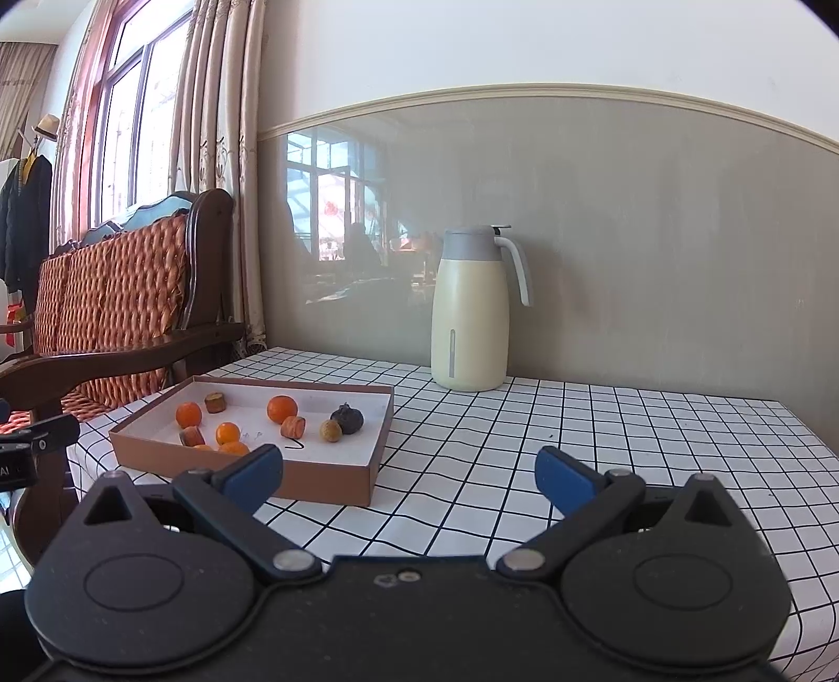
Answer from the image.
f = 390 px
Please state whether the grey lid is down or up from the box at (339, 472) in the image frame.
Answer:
Up
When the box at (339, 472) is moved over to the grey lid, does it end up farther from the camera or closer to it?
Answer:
Farther
